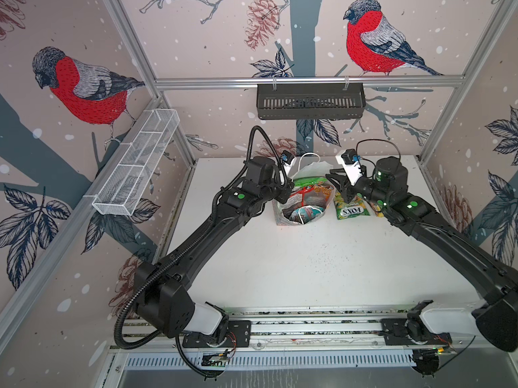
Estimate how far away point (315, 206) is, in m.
0.926
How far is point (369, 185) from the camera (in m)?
0.625
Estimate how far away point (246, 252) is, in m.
0.929
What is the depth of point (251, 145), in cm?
58.8
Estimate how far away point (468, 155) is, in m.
0.935
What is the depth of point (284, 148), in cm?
123.2
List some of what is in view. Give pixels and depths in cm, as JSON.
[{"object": "black corrugated cable conduit", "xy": [244, 165], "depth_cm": 60.0}]
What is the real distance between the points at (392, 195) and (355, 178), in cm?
11.5
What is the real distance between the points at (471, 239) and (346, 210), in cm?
48.1
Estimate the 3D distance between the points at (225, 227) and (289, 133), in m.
0.744
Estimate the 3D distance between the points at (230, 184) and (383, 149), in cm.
89.3
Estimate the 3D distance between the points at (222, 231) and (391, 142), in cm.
39.0
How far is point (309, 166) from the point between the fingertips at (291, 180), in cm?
8.0
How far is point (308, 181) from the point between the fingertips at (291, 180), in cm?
8.2
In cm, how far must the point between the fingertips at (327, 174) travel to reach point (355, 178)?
10.6
